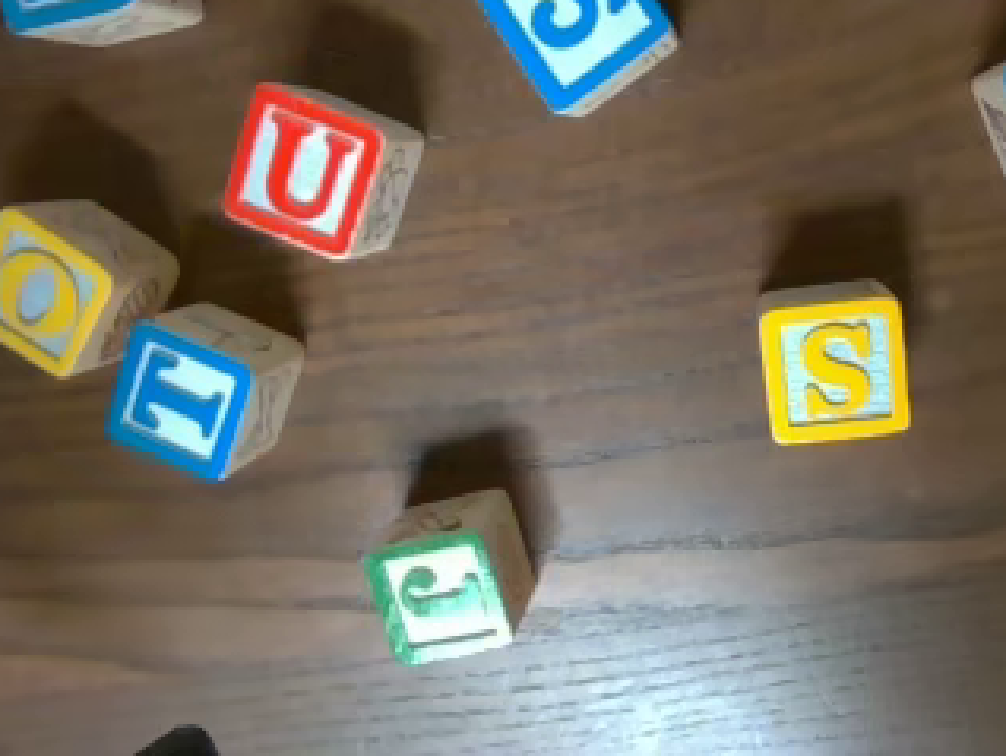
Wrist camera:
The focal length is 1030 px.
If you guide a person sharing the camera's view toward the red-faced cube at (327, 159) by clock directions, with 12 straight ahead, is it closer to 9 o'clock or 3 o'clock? 9 o'clock
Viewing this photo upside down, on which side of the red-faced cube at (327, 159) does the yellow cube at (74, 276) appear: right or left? Right
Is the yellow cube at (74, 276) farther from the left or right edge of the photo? Right
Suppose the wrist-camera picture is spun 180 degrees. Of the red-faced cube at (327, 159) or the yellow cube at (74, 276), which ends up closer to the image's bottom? The red-faced cube
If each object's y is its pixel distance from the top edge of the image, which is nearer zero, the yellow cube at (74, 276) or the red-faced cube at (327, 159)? The red-faced cube
